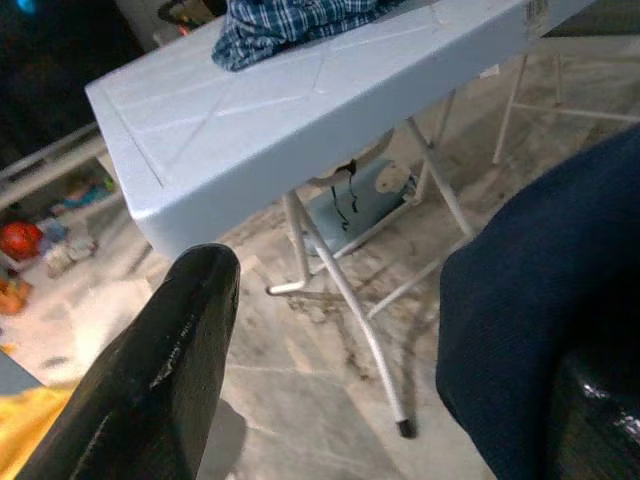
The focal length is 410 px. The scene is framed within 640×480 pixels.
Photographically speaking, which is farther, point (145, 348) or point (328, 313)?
point (328, 313)

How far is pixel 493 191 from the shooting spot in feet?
4.07

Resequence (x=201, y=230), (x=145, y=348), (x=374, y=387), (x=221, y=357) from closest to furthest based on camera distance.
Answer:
(x=145, y=348) → (x=221, y=357) → (x=201, y=230) → (x=374, y=387)

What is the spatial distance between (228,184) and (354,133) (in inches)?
3.93

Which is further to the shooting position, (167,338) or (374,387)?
(374,387)

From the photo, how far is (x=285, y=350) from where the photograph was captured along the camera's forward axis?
3.515 ft

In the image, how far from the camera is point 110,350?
6.5 cm

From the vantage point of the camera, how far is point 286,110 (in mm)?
327

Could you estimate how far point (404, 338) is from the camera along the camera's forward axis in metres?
0.98

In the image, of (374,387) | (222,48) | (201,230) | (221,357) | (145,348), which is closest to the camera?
(145,348)

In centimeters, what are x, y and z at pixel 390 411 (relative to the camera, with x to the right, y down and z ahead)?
(14.5, 37.2, 87.3)

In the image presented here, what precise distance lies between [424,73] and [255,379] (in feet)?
2.97

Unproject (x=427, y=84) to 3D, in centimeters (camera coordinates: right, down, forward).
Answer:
(8.2, -12.1, 32.0)

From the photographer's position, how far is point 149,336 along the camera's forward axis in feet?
0.21

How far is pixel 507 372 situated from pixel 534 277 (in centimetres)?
1.7

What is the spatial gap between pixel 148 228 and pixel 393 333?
82.3 centimetres

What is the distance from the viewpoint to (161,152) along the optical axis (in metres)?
0.36

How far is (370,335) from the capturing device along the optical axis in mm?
882

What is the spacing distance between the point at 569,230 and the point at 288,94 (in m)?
0.32

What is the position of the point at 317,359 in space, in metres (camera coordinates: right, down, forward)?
(-0.014, 0.303, 1.020)

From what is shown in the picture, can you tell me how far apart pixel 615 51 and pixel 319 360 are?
98.7 centimetres

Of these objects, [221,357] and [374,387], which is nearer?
[221,357]

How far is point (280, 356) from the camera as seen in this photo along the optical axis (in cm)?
106.3
